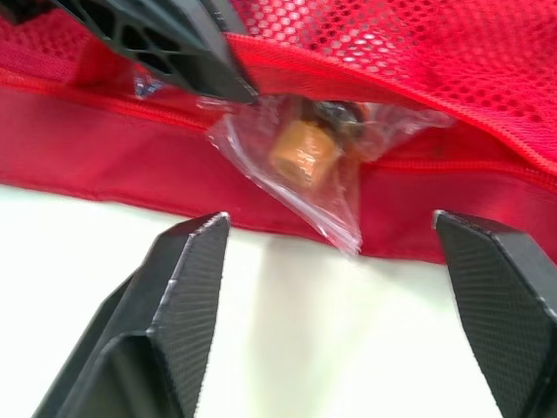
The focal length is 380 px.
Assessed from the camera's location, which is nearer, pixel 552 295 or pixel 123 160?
pixel 552 295

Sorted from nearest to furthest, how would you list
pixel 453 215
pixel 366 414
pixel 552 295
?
pixel 552 295 → pixel 453 215 → pixel 366 414

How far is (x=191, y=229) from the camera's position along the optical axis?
8.0 cm

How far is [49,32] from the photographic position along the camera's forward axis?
159 mm

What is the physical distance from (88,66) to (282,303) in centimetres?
11.7

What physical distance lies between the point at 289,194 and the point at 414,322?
2.44 inches

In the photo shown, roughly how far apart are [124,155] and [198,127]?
33 mm

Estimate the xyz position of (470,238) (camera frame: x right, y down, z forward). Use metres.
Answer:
(0.041, 0.006, 0.081)

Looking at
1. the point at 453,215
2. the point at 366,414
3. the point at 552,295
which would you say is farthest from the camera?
the point at 366,414

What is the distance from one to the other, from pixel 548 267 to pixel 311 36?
110mm

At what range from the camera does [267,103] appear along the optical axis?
0.144m

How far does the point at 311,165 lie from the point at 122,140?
76mm

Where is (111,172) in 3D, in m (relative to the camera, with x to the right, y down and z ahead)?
(-0.066, -0.014, 0.153)

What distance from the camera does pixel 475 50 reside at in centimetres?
14.0

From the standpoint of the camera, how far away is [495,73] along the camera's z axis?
5.35 inches

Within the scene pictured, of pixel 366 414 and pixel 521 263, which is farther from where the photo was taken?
pixel 366 414

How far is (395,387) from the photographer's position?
0.121 meters

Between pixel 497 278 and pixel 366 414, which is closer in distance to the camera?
pixel 497 278

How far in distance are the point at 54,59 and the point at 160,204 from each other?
0.245 feet

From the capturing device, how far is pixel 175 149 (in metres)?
0.148

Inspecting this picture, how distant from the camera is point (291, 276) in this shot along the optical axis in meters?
0.136

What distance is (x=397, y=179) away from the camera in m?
0.133

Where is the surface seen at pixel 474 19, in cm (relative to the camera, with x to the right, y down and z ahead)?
(7.5, -7.3, 14.2)
